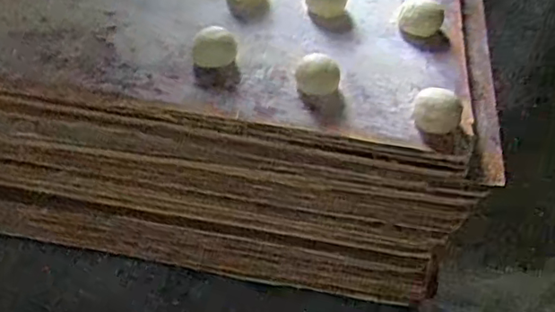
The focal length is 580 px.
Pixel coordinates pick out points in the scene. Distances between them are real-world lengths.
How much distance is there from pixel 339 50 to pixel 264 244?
0.604ft

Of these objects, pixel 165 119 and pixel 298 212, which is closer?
pixel 165 119

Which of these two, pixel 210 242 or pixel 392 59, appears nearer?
pixel 392 59

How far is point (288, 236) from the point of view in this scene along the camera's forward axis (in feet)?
1.69

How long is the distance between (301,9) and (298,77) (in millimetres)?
85

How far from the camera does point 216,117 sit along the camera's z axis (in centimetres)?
40.9

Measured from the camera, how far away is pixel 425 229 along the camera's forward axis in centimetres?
48.5

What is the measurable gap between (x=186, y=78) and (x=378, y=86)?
0.14 m

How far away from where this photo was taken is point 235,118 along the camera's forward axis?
408mm

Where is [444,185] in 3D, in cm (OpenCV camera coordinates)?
(12.0, 2.1, 44.0)

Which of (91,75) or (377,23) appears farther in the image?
(377,23)

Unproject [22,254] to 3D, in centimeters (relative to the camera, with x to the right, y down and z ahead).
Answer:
(-25.0, 9.7, 54.5)

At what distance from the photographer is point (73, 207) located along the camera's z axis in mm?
517

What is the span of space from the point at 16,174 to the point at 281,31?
26.2 cm

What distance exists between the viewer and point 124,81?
1.362 feet

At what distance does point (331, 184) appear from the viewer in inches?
17.81

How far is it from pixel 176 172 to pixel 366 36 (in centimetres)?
18.8

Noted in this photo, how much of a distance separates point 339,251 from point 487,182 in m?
0.14

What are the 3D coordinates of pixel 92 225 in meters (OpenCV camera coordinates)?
(-0.174, 0.066, 0.532)

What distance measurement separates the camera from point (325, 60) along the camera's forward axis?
17.47 inches

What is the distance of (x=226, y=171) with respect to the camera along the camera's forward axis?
0.45m

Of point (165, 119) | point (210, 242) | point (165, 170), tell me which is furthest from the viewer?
point (210, 242)

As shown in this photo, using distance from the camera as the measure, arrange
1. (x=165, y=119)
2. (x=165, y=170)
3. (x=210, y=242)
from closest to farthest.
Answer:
(x=165, y=119), (x=165, y=170), (x=210, y=242)
